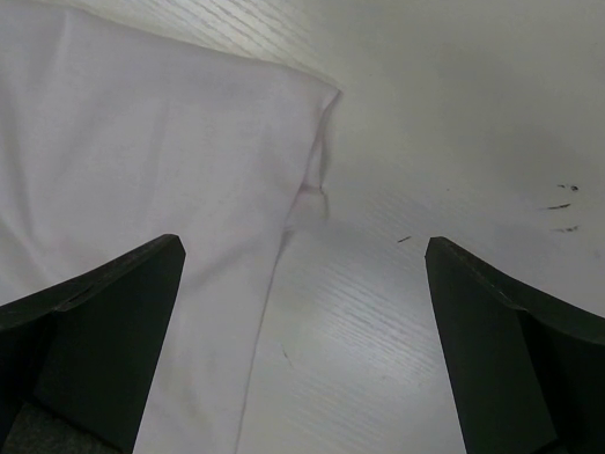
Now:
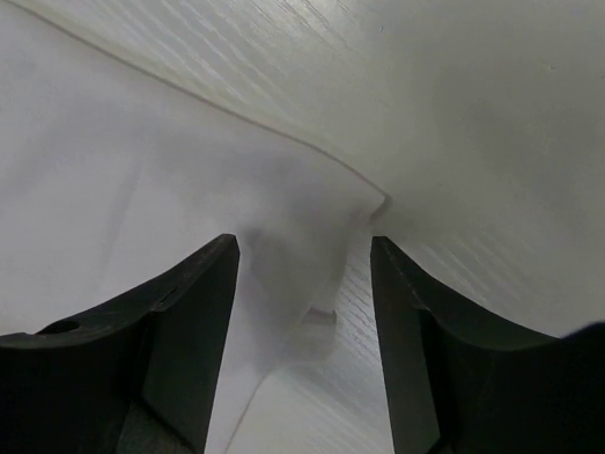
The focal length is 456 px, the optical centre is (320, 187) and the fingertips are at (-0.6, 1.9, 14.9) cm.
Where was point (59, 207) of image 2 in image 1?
[114, 147]
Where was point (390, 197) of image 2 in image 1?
[341, 91]
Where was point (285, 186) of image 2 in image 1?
[269, 97]
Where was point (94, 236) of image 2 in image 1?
[141, 163]
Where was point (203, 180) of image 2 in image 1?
[213, 104]
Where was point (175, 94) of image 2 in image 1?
[188, 48]
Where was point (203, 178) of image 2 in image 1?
[212, 103]
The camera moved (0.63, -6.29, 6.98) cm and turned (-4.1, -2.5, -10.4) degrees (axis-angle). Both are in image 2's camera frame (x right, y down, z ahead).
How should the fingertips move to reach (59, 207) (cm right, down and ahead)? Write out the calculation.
In image 1: (114, 147)
Lens distortion: small
With the camera's turn undone = (114, 147) rotated by (4.1, 2.5, 10.4) degrees = (149, 80)
Shift in y = 80 - 207 = -127 px
Pixels from centre = 80 - 187 = -107 px
Depth = (focal length * move down - pixels from centre * move ahead) / shift = (456 * (-6.29) - (-107) * 6.98) / (-127) = (-2868.24 - (-746.86)) / (-127) = -2121.38 / (-127) = 16.7 cm
Right of the camera = (x - centre x) * depth / focal length = (59 - 320) * 16.7 / 456 = -9.6 cm
Down from the camera = (y - centre y) * depth / focal length = (207 - 187) * 16.7 / 456 = 0.7 cm
Offset = (right, down, depth) - fingertips = (-9.6, 0.7, 16.7) - (-0.6, 1.9, 14.9) = (-9.0, -1.2, 1.8) cm
Would the fingertips close on that exact spot? no
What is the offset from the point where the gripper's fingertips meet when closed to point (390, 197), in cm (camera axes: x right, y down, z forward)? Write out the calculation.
In image 1: (341, 91)
Lens distortion: small
With the camera's turn undone = (341, 91) rotated by (4.1, 2.5, 10.4) degrees = (382, 63)
Shift in y = 63 - 197 = -134 px
Pixels from centre = 63 - 187 = -124 px
Depth = (focal length * move down - pixels from centre * move ahead) / shift = (456 * (-6.29) - (-124) * 6.98) / (-134) = (-2868.24 - (-865.52)) / (-134) = -2002.72 / (-134) = 14.9 cm
Right of the camera = (x - centre x) * depth / focal length = (390 - 320) * 14.9 / 456 = 2.3 cm
Down from the camera = (y - centre y) * depth / focal length = (197 - 187) * 14.9 / 456 = 0.3 cm
Offset = (right, down, depth) - fingertips = (2.3, 0.3, 14.9) - (-0.6, 1.9, 14.9) = (2.9, -1.6, 0.0) cm
Would the fingertips close on that exact spot? maybe
